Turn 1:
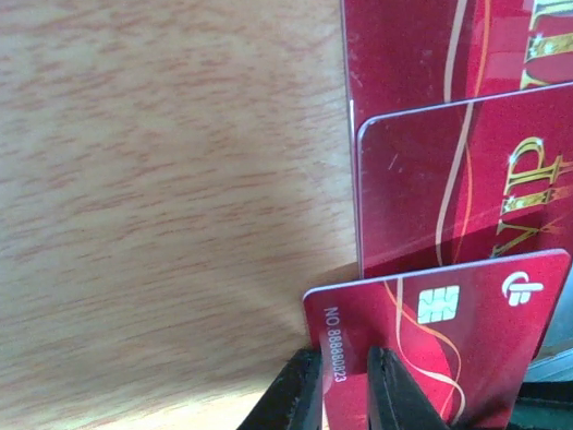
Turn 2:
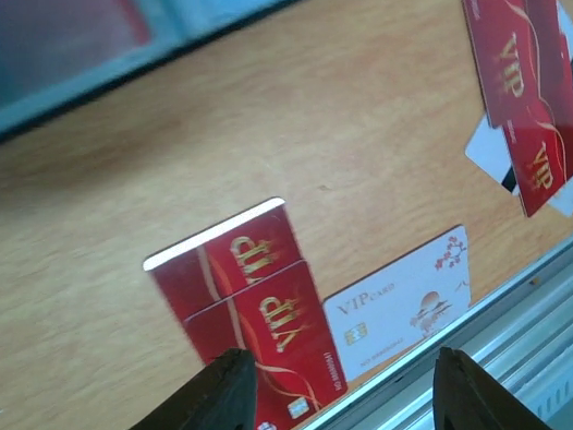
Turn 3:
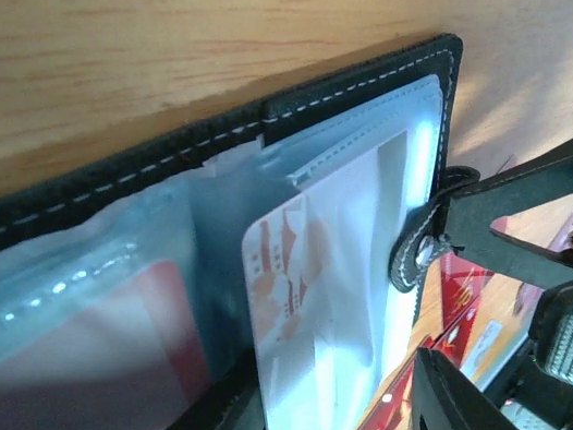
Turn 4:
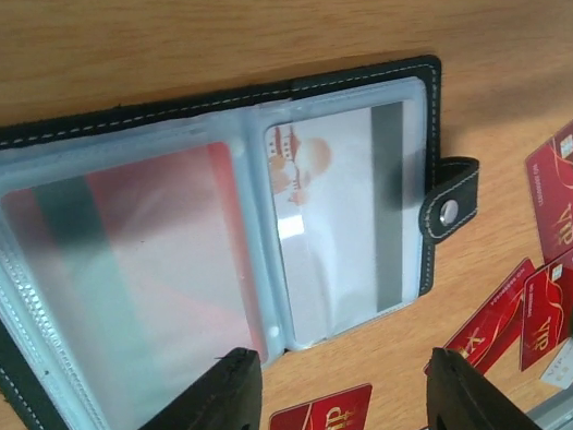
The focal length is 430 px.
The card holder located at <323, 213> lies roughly 6 cm from the fingertips.
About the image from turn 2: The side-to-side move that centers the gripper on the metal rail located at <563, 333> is 16 cm right.
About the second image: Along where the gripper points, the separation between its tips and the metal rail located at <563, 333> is 18 cm.
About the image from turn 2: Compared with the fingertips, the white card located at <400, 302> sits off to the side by 3 cm right.
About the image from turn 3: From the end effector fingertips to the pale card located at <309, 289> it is 3 cm.
